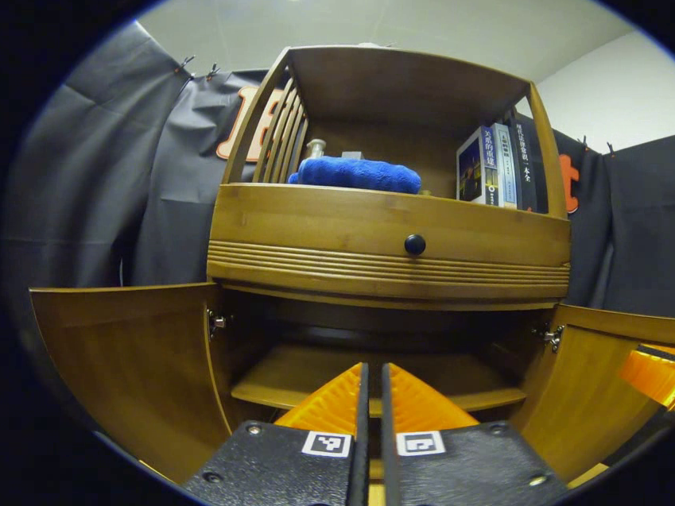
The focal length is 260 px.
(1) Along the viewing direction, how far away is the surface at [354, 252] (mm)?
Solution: about 307 millimetres
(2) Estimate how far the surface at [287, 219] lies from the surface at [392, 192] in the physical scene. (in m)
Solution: about 0.139 metres
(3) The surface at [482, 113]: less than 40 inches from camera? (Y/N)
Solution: Y
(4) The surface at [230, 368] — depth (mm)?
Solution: about 372 millimetres
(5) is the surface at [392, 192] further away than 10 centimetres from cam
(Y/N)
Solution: Y
